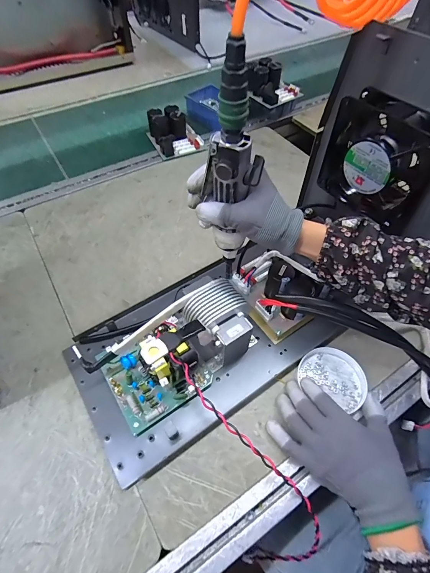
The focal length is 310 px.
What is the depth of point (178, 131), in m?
0.678
